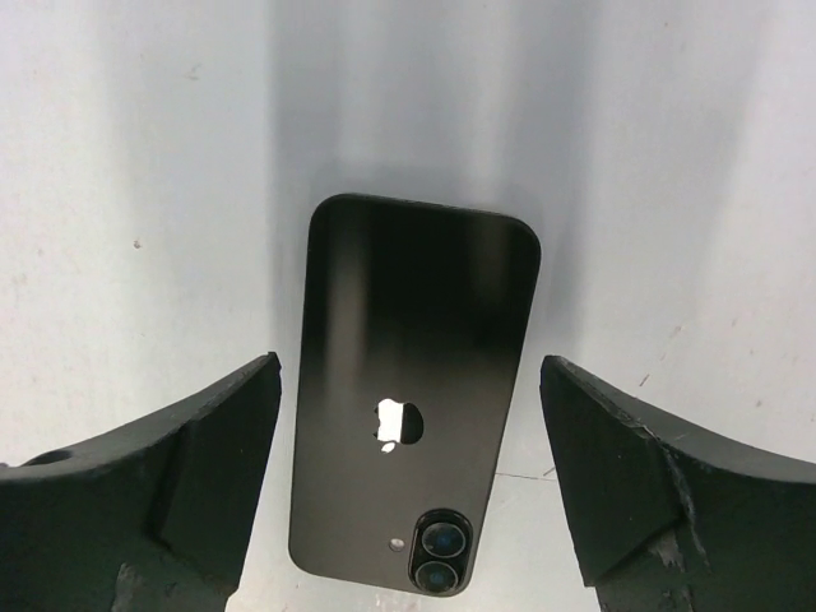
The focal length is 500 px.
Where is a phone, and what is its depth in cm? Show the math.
Pixel: (421, 290)
Edges: (299, 379), (506, 410)
Size in the image = sqrt((506 - 299)**2 + (410 - 379)**2) = 209 px
True size ~ 7.1 cm
Depth = focal length * true size / size in the image = 500 * 7.1 / 209 = 17.0 cm
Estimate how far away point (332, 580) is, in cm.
20.2
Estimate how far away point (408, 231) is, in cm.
15.3
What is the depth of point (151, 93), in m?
0.151
